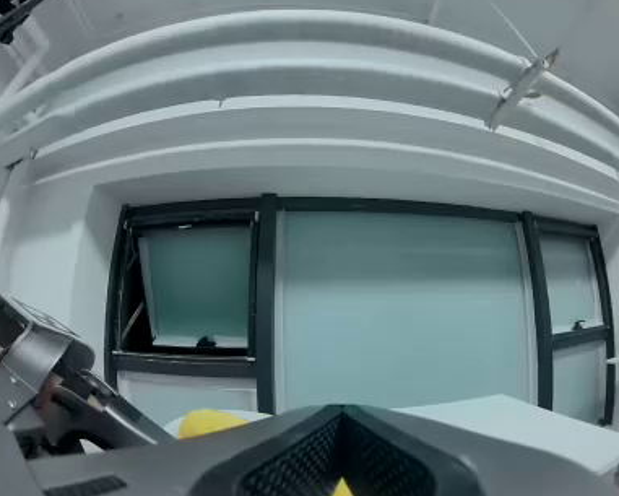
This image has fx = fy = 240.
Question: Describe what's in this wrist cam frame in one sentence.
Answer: A wide-angle view past dark gripper parts toward a white wall with framed frosted windows, one of them tilted open, and pale pipes running overhead.

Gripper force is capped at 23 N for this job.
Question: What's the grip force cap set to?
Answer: 23 N

Question: Say which is more distant from the camera: the spot at 346,57 or the point at 512,418.
Answer: spot at 346,57

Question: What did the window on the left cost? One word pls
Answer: Unknown

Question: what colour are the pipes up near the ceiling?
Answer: White or pale grey

Question: From the camera, how far is the spot at 205,231? Measure in inches. Leave out the unit.
Answer: 50.8

